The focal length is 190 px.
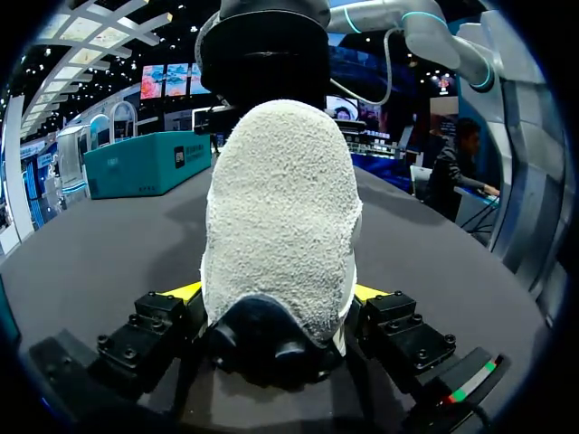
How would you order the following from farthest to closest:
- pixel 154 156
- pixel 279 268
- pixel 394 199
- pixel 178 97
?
1. pixel 178 97
2. pixel 394 199
3. pixel 154 156
4. pixel 279 268

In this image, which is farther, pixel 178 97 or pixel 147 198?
pixel 178 97

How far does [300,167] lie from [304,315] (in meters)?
0.054

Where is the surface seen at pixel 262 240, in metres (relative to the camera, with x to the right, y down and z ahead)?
(-0.007, 0.009, 0.067)

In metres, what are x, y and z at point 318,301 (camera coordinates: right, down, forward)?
(0.013, 0.031, 0.064)

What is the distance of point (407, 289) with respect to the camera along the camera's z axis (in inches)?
5.45

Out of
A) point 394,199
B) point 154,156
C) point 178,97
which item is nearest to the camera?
point 154,156

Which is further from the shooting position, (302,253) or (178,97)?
(178,97)

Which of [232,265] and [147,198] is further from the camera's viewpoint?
[147,198]

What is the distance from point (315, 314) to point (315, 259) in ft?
0.068

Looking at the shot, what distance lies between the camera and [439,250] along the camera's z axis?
7.53 inches

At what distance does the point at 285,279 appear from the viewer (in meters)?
0.064

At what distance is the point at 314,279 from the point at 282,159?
0.045m

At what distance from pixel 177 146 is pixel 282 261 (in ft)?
1.571

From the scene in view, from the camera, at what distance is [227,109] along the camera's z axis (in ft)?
0.406

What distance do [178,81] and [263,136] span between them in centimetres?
621.0

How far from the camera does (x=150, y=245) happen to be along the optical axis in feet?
0.626

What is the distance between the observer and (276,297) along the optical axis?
62mm

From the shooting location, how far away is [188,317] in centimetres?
7.2

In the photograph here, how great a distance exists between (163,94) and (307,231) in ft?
20.928

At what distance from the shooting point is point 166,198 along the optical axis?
13.66 inches

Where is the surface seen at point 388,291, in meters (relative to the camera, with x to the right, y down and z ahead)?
(0.092, 0.066, 0.140)

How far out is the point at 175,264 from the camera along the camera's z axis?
6.51 inches
